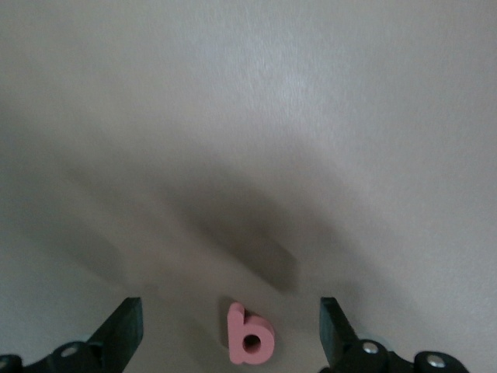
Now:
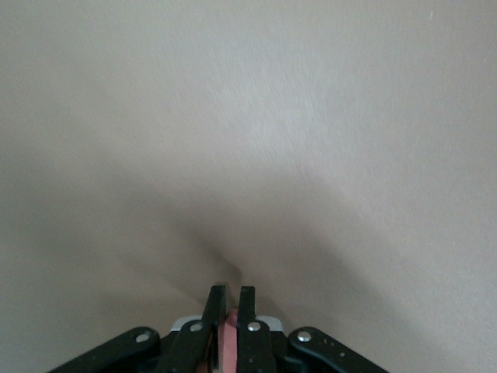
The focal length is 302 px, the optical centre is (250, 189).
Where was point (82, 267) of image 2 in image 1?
[94, 223]
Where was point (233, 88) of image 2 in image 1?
[265, 29]
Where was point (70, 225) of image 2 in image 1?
[81, 178]
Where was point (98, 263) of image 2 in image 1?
[111, 218]
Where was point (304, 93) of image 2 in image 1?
[343, 39]
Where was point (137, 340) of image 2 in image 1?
on the gripper
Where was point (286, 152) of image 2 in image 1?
[319, 105]
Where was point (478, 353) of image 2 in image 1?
out of view
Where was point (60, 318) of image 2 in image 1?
[71, 275]
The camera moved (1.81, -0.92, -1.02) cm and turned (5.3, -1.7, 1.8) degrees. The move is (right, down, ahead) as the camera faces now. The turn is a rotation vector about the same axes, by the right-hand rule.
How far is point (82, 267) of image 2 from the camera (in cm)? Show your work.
Same point in image 1: (94, 223)
Lens distortion: small
With the camera's turn undone = (94, 223) rotated by (-5.3, 1.7, -1.8) degrees = (104, 256)
Disparity in x = 104 - 82 = 22 px
Pixels from centre = 104 - 250 = -146 px
Depth = (focal length × move right - pixels from centre × move ahead) / disparity = (302 × 1.81 - (-146) × (-1.02)) / 22 = (546.62 - 148.92) / 22 = 397.7 / 22 = 18.1 cm
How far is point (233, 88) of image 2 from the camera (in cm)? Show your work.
Same point in image 1: (265, 29)
Lens distortion: small
With the camera's turn undone = (265, 29) rotated by (-5.3, 1.7, -1.8) degrees = (269, 62)
Disparity in x = 269 - 233 = 36 px
Pixels from centre = 269 - 250 = 19 px
Depth = (focal length × move right - pixels from centre × move ahead) / disparity = (302 × 1.81 - 19 × (-1.02)) / 36 = (546.62 - (-19.38)) / 36 = 566 / 36 = 15.7 cm
